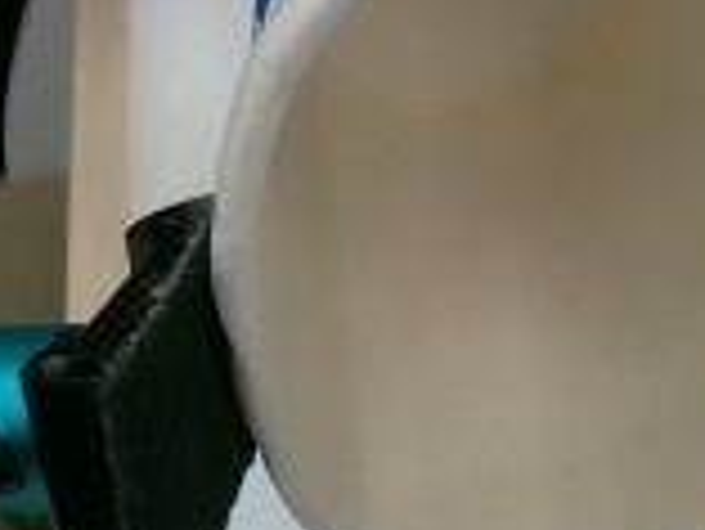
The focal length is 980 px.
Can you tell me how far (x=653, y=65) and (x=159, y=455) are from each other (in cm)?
7.6

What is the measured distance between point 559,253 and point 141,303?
0.06m

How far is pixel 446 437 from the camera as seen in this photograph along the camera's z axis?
0.10 m

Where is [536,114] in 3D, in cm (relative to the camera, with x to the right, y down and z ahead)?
(2.6, -2.1, 13.5)

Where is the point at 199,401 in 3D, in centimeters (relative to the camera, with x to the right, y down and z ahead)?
(-1.3, 1.2, 8.7)

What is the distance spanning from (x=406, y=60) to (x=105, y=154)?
0.505 ft

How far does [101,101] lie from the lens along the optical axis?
282 mm

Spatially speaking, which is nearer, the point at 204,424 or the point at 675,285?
the point at 204,424

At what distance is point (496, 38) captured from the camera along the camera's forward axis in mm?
131

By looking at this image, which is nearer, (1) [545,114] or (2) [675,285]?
(2) [675,285]

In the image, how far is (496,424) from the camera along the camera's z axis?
0.11m

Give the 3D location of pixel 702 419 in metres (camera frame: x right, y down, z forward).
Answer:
(0.039, 0.017, 0.104)

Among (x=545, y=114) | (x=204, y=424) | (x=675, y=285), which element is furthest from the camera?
(x=545, y=114)

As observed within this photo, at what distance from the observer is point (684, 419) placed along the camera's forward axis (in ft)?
0.34

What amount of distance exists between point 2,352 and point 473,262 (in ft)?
0.19

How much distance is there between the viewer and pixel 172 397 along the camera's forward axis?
8.2 centimetres

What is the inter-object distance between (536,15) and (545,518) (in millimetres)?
66

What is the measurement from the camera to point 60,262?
36.9 centimetres

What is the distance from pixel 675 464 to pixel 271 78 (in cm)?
6.2

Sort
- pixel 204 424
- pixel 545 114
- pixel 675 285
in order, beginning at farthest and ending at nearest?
pixel 545 114 > pixel 675 285 > pixel 204 424

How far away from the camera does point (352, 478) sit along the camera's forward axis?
9.6 cm

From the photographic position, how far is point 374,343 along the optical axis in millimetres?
106
